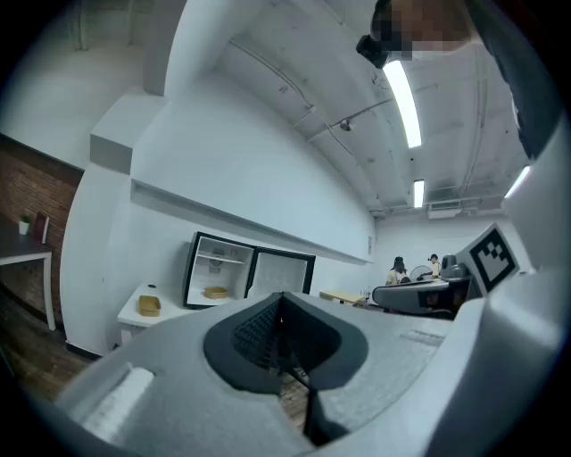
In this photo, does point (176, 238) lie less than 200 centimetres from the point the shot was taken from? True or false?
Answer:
True
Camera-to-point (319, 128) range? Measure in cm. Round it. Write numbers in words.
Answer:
One hundred eighty centimetres
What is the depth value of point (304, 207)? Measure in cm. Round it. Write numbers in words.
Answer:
One hundred eighty-one centimetres
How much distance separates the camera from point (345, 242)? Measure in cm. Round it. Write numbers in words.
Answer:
Two hundred sixty-three centimetres
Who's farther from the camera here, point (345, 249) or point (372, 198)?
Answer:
Point (372, 198)
